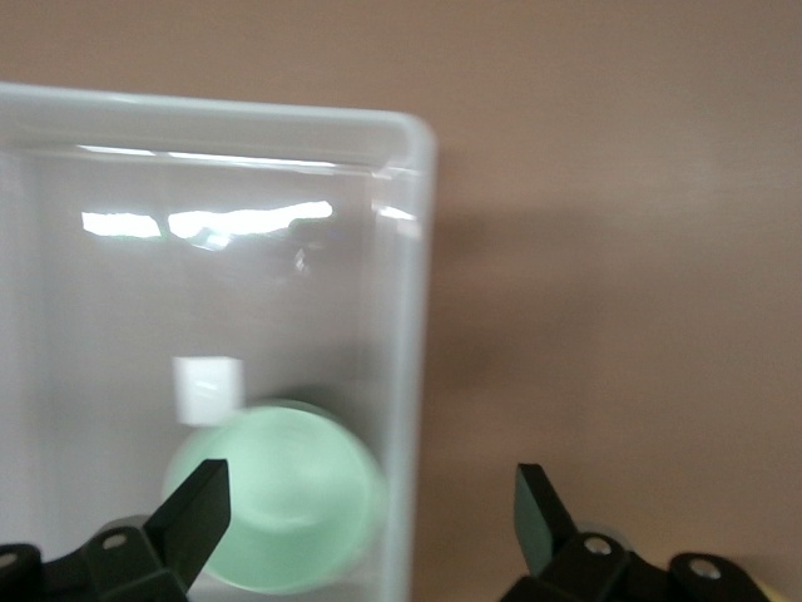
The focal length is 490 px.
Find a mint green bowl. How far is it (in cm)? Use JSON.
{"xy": [282, 501], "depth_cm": 33.5}
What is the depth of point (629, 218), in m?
0.336
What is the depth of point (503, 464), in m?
0.353
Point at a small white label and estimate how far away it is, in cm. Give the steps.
Location: (207, 386)
Endpoints: (207, 357), (211, 426)
Span in the image = sqrt((211 - 207)**2 + (426 - 357)**2) = 69 px
Actual span ~ 4.8 cm
Distance = focal length * actual span / span in the image = 490 * 4.8 / 69 = 34.1 cm
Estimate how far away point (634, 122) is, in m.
0.325
